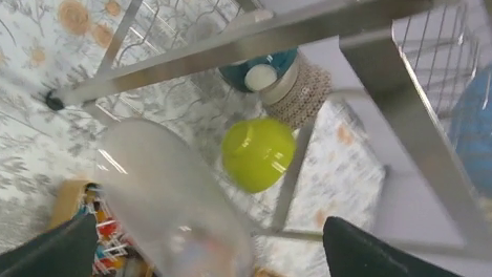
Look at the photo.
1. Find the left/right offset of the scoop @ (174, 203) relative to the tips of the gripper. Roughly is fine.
2cm to the left.
